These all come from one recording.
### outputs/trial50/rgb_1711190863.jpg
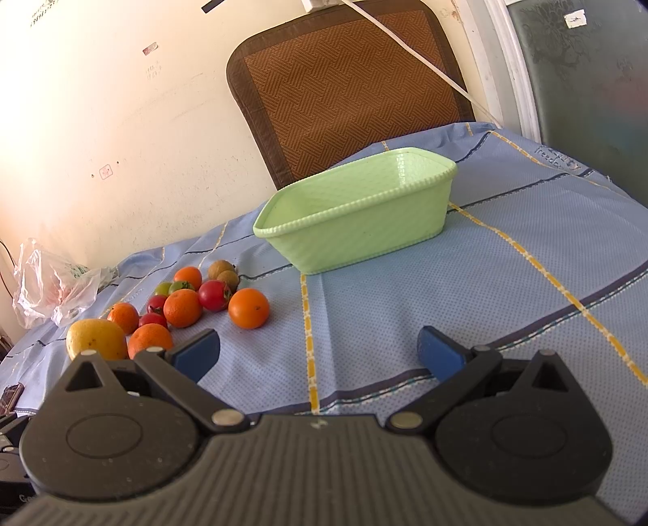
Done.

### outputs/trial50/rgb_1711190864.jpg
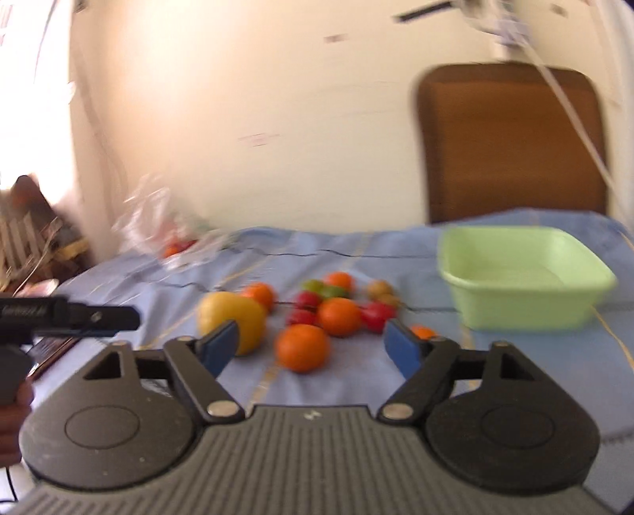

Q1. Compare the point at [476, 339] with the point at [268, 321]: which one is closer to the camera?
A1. the point at [476, 339]

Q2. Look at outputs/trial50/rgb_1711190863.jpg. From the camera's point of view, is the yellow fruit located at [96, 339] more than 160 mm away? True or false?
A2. true

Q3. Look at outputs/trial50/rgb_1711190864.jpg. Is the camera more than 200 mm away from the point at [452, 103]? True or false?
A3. true

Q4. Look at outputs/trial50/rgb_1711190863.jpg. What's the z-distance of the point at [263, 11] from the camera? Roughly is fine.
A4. 374 mm

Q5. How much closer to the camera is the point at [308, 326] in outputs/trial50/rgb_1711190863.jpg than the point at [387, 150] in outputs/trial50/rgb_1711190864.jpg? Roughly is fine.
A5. 291 mm

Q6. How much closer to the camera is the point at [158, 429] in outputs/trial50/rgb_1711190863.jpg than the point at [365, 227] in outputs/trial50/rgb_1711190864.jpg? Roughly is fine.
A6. 509 mm

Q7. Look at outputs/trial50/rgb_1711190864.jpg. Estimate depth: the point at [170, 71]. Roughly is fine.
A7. 577 mm

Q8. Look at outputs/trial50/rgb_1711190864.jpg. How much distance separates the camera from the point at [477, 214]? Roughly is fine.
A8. 446 mm

